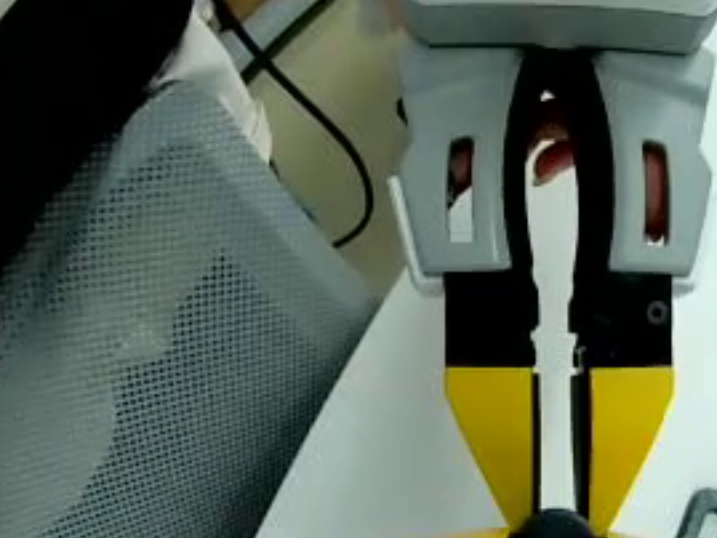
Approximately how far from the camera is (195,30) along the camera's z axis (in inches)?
9.92

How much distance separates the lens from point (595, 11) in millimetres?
105

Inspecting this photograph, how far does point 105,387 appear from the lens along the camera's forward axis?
23.8 cm

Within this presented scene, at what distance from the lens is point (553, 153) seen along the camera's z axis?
18.1 centimetres

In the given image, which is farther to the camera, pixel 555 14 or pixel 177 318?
pixel 177 318

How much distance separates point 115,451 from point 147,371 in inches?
1.68

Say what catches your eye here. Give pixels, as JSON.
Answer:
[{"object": "grey mesh chair", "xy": [91, 470]}]

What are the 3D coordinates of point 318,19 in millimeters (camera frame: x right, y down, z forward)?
(-174, -804, 1742)

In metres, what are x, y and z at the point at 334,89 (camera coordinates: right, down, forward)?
(-0.087, -0.497, 1.541)

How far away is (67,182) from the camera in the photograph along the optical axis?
0.689 ft

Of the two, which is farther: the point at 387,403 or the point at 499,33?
the point at 387,403

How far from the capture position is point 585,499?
4.92 inches

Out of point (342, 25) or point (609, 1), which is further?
point (342, 25)

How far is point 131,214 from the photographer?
0.753 feet

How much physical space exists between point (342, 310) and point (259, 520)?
0.135m

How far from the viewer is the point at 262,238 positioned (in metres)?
0.270

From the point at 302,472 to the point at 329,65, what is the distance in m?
1.503

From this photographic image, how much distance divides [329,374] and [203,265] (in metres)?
0.101
